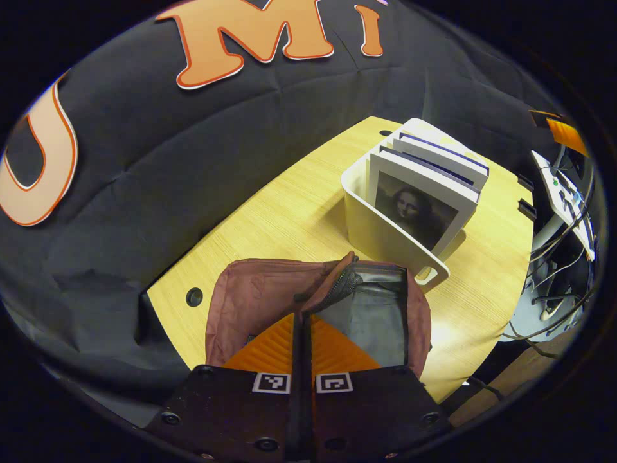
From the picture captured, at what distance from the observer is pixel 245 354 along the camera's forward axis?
8.4cm

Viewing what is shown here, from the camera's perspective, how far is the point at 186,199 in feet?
1.181

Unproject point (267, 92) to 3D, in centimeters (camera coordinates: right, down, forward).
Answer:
(-7.5, -31.6, 31.5)

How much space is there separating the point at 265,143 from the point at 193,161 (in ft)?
0.596

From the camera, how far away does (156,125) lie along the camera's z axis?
20.9cm

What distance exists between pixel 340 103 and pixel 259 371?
2.260 ft

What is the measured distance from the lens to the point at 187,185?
1.118 ft

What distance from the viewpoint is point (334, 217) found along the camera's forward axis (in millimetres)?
490

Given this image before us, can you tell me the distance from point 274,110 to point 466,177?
0.390 metres

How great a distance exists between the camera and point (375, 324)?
11.42 inches

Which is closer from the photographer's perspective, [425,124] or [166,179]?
[166,179]

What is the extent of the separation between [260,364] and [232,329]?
25.8cm

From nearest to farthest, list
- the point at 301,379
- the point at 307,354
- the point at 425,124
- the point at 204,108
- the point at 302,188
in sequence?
1. the point at 301,379
2. the point at 307,354
3. the point at 204,108
4. the point at 425,124
5. the point at 302,188

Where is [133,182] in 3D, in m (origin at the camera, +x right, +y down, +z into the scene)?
(-0.286, -0.094, 0.239)

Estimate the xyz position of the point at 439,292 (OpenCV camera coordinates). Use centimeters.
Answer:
(27.0, 13.8, 34.3)

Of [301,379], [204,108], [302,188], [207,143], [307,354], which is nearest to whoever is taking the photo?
[301,379]

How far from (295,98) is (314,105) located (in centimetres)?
8.3

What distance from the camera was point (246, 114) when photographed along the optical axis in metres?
0.325

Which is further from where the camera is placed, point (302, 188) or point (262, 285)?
point (302, 188)

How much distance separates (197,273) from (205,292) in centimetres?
6.4

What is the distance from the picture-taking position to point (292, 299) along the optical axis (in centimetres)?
31.5

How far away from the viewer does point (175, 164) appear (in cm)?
28.5

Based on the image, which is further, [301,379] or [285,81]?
[285,81]
